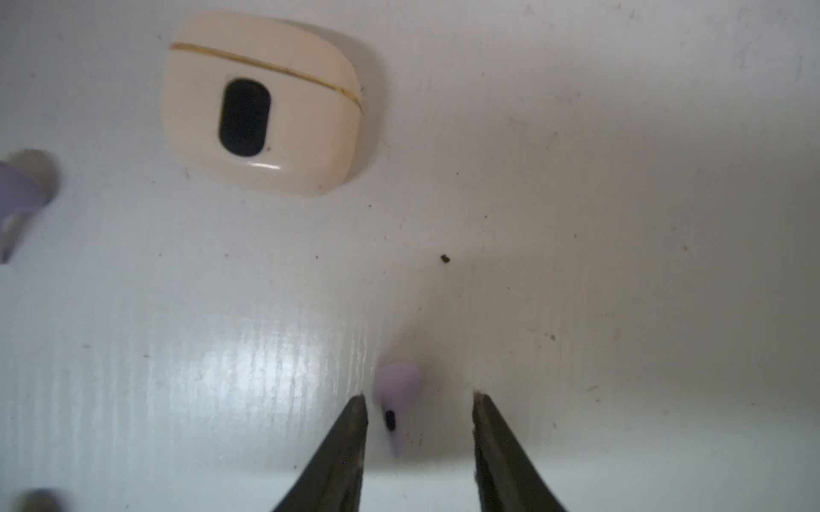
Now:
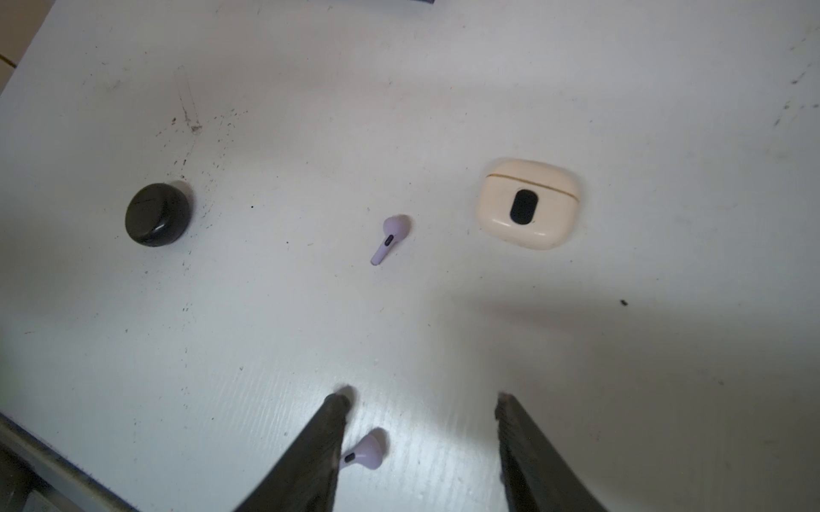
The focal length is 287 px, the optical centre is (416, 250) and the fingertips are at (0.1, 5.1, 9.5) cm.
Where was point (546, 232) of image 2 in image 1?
[301, 164]
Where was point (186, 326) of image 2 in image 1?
out of view
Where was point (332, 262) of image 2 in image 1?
out of view
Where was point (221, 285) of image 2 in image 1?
out of view
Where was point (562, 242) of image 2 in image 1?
[351, 175]
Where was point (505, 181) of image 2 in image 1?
[200, 60]
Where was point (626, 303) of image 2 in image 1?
[448, 259]
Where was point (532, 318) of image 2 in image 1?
[319, 306]
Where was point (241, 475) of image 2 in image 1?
out of view
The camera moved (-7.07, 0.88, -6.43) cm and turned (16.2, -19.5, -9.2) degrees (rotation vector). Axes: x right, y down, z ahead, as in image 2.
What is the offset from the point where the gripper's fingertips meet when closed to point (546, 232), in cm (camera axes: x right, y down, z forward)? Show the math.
Match in image 1: (301, 164)
Lens distortion: small
With the camera's turn undone = (301, 164) rotated by (-16.2, 19.5, 9.2) degrees = (414, 243)
Parallax in x = 414 - 546 = -132 px
Pixels from centre = 414 - 416 = -2 px
Depth = (focal length * move right - pixels from centre * move ahead) / parallax = (287 * (-7.07) - (-2) * (-6.43)) / (-132) = (-2029.09 - 12.86) / (-132) = -2041.95 / (-132) = 15.5 cm
Right of the camera = (x - centre x) * depth / focal length = (546 - 416) * 15.5 / 287 = 7.0 cm
Down from the camera = (y - centre y) * depth / focal length = (232 - 250) * 15.5 / 287 = -1.0 cm
Offset = (right, down, depth) - fingertips = (7.0, -1.0, 15.5) - (0.1, 5.1, 9.5) = (6.9, -6.1, 6.0) cm
Between the fingers? no
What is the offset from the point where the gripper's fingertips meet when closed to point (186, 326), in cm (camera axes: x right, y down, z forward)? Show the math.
Match in image 1: out of view, so can't triangulate
Depth ~ 21.5 cm
Right of the camera ~ -17.3 cm
Down from the camera ~ 5.3 cm
Offset = (right, down, depth) - fingertips = (-17.3, 5.3, 21.5) - (0.1, 5.1, 9.5) = (-17.4, 0.2, 12.0) cm
Between the fingers? no
